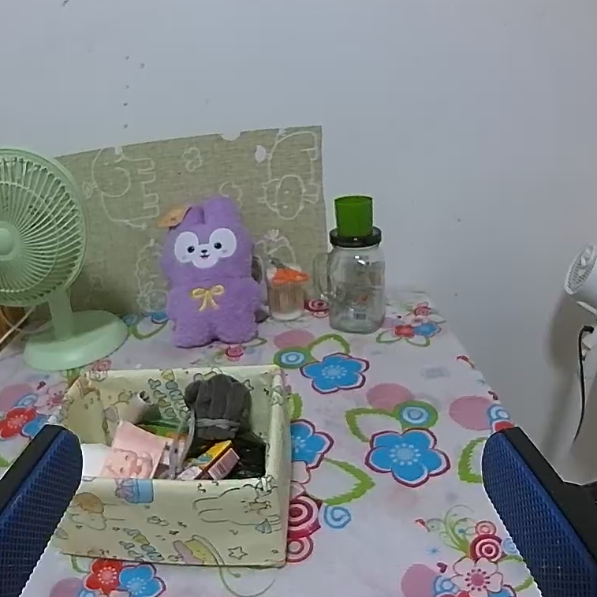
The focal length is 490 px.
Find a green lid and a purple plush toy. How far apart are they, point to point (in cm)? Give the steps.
Green lid: pixel (355, 216), depth ≈ 62.7 cm
Purple plush toy: pixel (207, 274), depth ≈ 67.3 cm
Difference in the image plane ≈ 21.2 cm
Depth difference = 67.3 - 62.7 = 4.6 cm
Total distance = √(difference in the image plane² + depth difference²) = √(21.2² + 4.6²) = 21.7 cm
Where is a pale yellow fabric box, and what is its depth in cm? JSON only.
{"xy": [199, 521], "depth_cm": 30.7}
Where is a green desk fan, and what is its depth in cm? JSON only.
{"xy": [17, 241], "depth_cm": 53.2}
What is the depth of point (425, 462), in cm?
42.5
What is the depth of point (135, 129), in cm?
70.6
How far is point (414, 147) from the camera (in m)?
0.72
